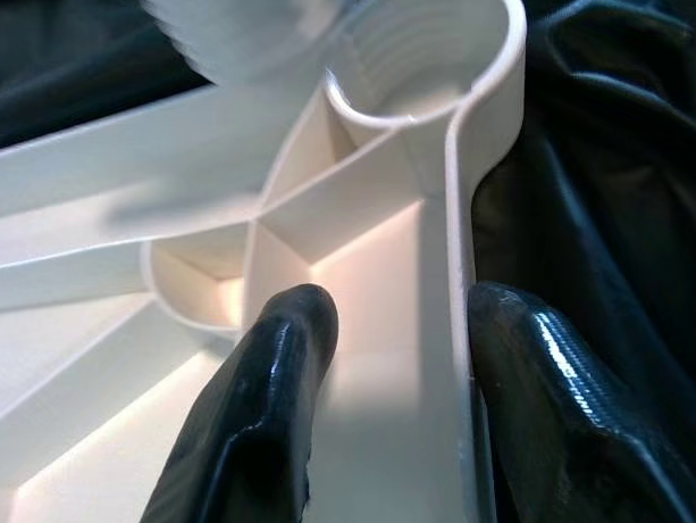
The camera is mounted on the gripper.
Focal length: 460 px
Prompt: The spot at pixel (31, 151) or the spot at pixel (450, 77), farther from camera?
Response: spot at pixel (31, 151)

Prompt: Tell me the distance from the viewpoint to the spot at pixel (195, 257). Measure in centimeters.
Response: 16.2

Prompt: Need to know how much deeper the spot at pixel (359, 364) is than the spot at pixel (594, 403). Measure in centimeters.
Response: 6.7

